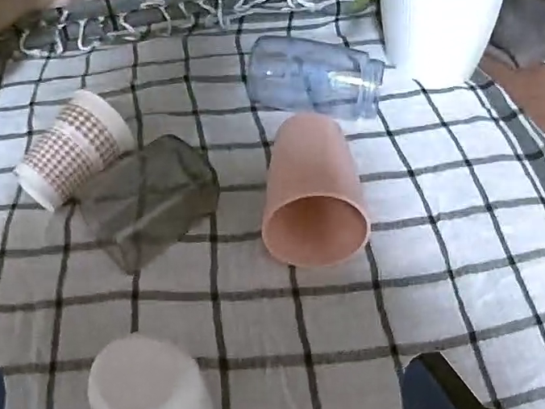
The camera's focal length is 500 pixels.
Input: one word, left or right: which side of the tan cup @ (314, 220) is the plain white cup @ (147, 395) on in the picture?
Output: left
Input: left or right: which way does the houndstooth paper cup @ (89, 137) go to reach the cloth @ (492, 260)?
Output: right
Input: Is the tan cup @ (314, 220) narrow enough to fit between fingers that open to 20 cm? Return a boolean.
Output: true
Input: quick one: in the image, would the plain white cup @ (147, 395) go down or up to get to the cloth @ (492, 260)?
Output: up
Input: In the image, should the cloth @ (492, 260) move up or down to reach the houndstooth paper cup @ (89, 137)?
Output: up
Input: Does the tan cup @ (314, 220) need to move down or up in the image so that it reaches the plain white cup @ (147, 395)?
Output: down
Input: Benchmarked against the plain white cup @ (147, 395), is the houndstooth paper cup @ (89, 137) farther or closer from the viewer's standpoint?
Output: farther
